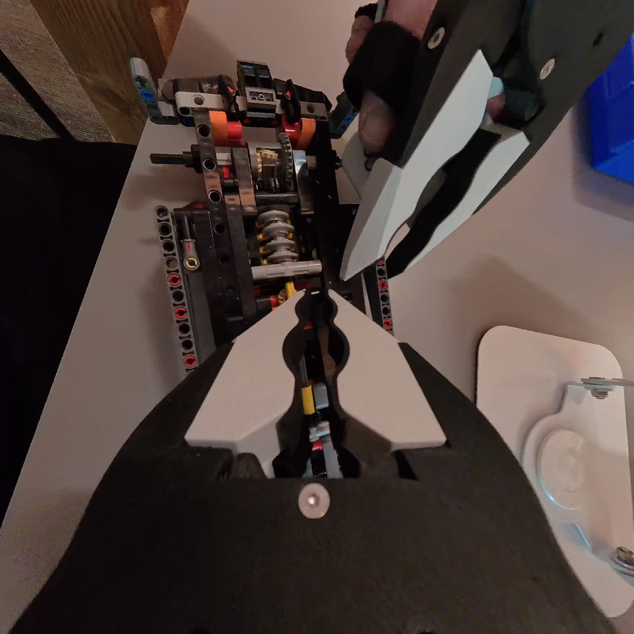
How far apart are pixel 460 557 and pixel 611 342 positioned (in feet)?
1.184

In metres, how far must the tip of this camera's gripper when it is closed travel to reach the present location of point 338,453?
0.094

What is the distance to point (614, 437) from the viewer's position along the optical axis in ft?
0.816

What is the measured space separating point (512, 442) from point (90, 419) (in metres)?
0.313

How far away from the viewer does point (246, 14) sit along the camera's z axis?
23.2 cm

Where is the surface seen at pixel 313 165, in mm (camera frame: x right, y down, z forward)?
(-2, -89, 156)

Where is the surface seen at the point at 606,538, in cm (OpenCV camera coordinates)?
(24.6, 18.9, 22.7)

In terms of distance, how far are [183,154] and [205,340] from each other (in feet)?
0.339

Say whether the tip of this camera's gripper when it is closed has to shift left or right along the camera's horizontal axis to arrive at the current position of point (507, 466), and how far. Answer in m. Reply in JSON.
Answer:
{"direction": "right", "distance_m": 0.042}

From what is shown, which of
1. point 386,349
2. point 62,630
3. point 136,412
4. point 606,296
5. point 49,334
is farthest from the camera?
point 606,296

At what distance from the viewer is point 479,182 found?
0.449ft

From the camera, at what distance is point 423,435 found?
0.214ft

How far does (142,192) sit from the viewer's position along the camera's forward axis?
190 mm

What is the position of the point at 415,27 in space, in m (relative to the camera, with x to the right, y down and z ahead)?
(0.038, -0.112, 0.103)

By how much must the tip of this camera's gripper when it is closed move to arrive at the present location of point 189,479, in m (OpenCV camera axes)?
(-0.027, 0.049, -0.097)

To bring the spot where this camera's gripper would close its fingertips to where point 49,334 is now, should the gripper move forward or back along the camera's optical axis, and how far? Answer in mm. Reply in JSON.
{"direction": "forward", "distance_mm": 63}

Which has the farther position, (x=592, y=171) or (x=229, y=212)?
(x=592, y=171)

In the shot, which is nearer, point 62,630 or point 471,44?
point 62,630

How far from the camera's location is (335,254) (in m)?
0.156

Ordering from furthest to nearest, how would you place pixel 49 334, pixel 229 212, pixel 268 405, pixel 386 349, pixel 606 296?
pixel 606 296, pixel 49 334, pixel 229 212, pixel 386 349, pixel 268 405

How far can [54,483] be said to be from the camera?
15.4cm

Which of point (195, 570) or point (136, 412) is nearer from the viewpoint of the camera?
point (195, 570)

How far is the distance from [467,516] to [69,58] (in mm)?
754

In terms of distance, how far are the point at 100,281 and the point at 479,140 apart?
0.769ft

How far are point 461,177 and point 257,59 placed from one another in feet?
0.705

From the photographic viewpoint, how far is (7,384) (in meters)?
0.179

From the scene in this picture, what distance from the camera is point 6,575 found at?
0.471 ft
